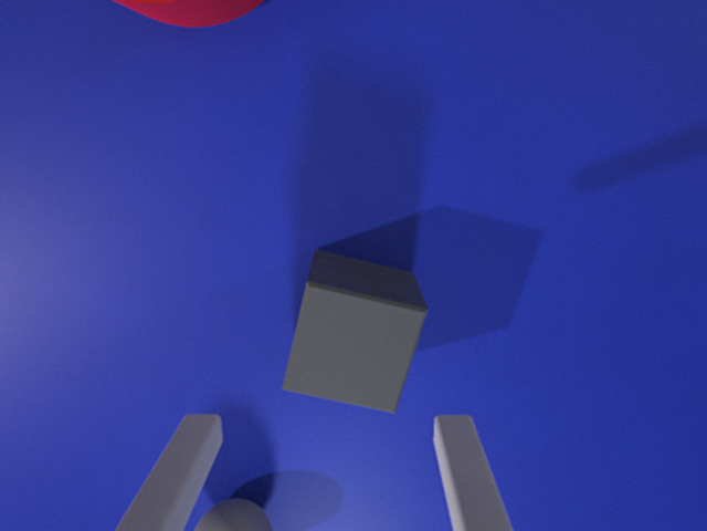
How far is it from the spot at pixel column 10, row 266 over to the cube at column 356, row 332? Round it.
around 0.17 meters
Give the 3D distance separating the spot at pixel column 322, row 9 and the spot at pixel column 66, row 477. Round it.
around 0.28 meters
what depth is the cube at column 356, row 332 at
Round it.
around 0.20 meters
